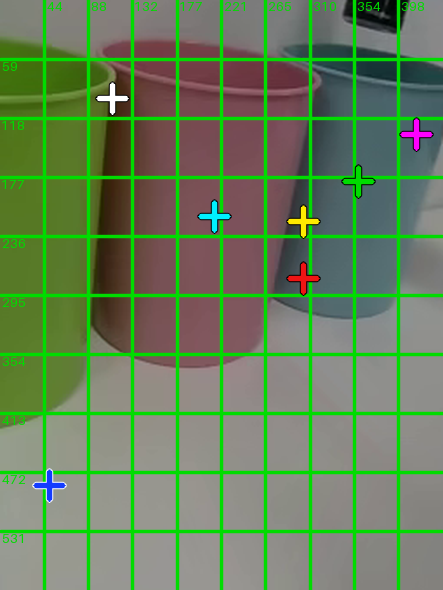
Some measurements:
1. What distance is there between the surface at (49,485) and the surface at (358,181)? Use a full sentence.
Going straight from the surface at (49,485) to the surface at (358,181) covers 32.2 centimeters.
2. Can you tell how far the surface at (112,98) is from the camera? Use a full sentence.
The scene depth at the surface at (112,98) is 44.5 centimeters.
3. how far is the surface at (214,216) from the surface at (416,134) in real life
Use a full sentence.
The segment joining the surface at (416,134) and the surface at (214,216) has a length of 18.6 centimeters.
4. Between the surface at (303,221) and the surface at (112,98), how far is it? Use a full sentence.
The Euclidean distance from the surface at (112,98) to the surface at (303,221) measures 20.3 centimeters.
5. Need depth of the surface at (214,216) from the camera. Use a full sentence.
Measured from the camera, the surface at (214,216) is 45.8 centimeters away.
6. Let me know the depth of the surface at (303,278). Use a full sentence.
The image puts the surface at (303,278) at a depth of 59.9 centimeters.
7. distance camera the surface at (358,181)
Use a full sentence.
In camera coordinates, the surface at (358,181) has a depth of 54.4 centimeters.
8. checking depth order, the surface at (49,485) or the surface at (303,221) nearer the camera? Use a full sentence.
Of the surface at (49,485) and the surface at (303,221), the one in front from the camera's view is the surface at (49,485).
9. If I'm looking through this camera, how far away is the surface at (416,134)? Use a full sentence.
The distance from the camera to the surface at (416,134) comes out to 52.4 centimeters.
